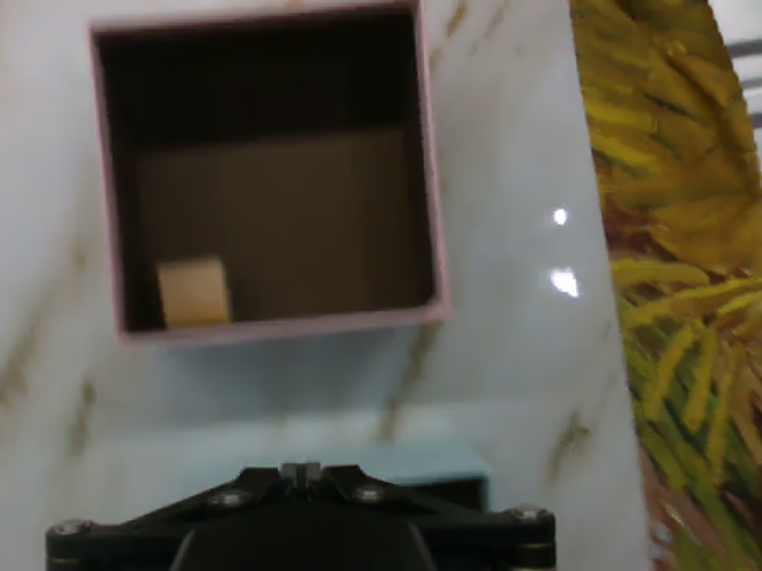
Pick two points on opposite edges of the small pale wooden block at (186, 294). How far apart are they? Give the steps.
Actual size: about 3.2 cm
Endpoints: (162, 297), (228, 289)
Size in the image = sqrt((228 - 162)^2 + (297 - 289)^2) = 66 px
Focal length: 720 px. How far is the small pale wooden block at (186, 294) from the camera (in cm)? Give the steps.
Distance from the camera = focal length * actual size / size in the image = 720 * 3.2 / 66 = 34.9 cm
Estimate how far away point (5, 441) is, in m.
0.371
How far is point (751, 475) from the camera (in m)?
0.382
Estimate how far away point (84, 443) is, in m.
0.372
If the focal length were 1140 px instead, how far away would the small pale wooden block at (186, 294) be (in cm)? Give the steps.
Distance from the camera = focal length * actual size / size in the image = 1140 * 3.2 / 66 = 55.3 cm
